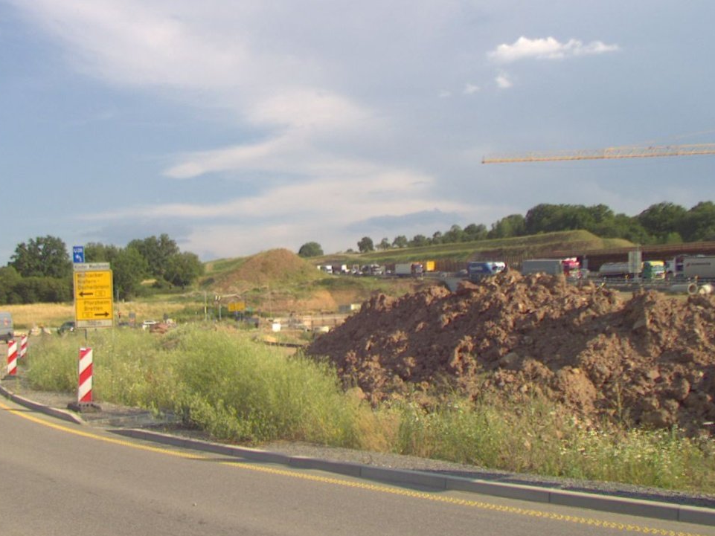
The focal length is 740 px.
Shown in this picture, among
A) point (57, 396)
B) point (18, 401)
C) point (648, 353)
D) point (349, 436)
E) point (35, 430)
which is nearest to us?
point (349, 436)

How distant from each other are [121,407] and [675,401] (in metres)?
9.57

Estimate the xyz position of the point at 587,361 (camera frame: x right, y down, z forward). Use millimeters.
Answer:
(3778, 1544, 13092)

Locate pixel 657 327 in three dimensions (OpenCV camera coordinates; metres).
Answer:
(4.98, 1.01, 13.48)

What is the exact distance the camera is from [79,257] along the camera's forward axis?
37485 mm

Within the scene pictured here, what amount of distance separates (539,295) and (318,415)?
8.01 metres

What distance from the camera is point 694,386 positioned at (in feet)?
39.0

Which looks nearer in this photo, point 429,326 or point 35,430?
point 35,430

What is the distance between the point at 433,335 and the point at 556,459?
1119cm

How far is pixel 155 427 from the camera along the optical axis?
11.7 m

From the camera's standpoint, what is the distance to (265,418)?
9.63 meters

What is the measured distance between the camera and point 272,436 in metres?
9.46

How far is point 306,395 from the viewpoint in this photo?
983 centimetres

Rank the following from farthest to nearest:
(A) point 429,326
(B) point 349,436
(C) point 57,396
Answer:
(A) point 429,326 → (C) point 57,396 → (B) point 349,436

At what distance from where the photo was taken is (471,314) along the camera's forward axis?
759 inches

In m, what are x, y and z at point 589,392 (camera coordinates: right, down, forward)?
(3.68, 1.96, 12.61)

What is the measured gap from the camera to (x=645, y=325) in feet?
44.6

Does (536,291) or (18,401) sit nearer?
(18,401)

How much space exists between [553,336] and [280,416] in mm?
7462

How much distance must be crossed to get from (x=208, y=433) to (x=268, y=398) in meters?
0.97

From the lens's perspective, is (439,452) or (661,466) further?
(439,452)

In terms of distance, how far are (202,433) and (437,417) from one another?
11.3 feet

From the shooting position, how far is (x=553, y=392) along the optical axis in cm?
1238
